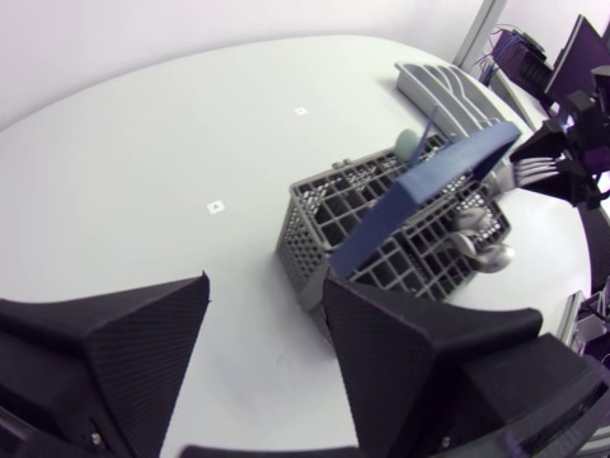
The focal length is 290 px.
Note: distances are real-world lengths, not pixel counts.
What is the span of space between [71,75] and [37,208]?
0.289m

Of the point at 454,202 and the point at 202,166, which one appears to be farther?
the point at 202,166

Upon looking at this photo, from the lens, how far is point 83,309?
1.86 inches

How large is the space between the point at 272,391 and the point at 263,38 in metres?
0.703

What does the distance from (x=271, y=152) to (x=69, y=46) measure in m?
0.432

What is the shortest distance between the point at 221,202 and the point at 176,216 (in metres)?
0.059

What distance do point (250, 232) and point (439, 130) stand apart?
1.472 ft

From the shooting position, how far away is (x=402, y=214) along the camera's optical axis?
13.5cm

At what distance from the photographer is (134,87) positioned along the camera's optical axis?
0.410 m

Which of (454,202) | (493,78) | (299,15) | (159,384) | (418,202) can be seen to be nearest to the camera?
(159,384)

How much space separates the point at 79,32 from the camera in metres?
0.297

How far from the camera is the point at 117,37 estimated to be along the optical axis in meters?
0.361

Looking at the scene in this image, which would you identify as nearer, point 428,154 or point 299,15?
point 428,154

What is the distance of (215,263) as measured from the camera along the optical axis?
301 millimetres

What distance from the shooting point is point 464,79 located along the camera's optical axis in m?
0.636

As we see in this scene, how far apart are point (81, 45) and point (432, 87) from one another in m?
0.737

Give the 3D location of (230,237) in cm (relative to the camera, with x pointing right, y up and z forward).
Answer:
(-8.4, -1.0, 32.0)

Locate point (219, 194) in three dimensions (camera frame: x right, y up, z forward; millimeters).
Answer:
(-106, 43, 344)

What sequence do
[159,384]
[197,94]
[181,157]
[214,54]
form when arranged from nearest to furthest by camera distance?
1. [159,384]
2. [181,157]
3. [197,94]
4. [214,54]

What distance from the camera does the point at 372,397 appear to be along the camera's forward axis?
67 mm

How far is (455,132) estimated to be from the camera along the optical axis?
49.1cm

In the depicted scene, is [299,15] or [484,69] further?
[484,69]

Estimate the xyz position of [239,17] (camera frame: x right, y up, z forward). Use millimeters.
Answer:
(-131, 461, 494)
